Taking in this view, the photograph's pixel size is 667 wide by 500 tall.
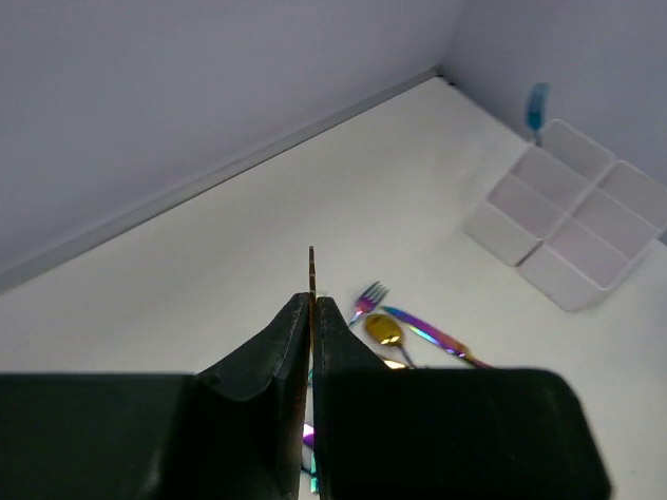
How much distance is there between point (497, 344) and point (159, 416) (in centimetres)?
54.1

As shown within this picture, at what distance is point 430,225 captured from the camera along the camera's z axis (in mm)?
602

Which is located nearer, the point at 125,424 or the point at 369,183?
the point at 125,424

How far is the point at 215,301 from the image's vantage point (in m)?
0.483

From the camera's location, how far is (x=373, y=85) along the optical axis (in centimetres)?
73.7

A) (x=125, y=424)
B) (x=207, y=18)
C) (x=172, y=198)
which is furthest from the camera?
(x=172, y=198)

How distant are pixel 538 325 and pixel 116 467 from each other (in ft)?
1.941

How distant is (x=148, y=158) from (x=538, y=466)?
0.542 m

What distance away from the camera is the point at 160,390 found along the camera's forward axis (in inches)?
1.29

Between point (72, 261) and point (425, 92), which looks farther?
point (425, 92)

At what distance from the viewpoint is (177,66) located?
17.34 inches

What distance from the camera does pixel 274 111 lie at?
60.1cm

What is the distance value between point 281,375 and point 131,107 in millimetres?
448

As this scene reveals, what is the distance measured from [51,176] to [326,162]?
357 mm

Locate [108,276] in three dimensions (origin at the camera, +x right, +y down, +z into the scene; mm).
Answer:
(-264, 32, 477)

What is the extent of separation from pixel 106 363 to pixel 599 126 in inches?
31.97

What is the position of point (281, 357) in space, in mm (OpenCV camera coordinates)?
(-11, 23, 88)

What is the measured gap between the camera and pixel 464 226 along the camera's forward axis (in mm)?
603

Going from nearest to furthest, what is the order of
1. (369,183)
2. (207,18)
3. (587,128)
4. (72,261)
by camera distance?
(207,18), (72,261), (369,183), (587,128)

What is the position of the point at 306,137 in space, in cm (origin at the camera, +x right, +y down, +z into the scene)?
(-4.3, -17.9, 66.1)

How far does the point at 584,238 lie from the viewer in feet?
1.744

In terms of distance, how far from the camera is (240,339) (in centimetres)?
46.4
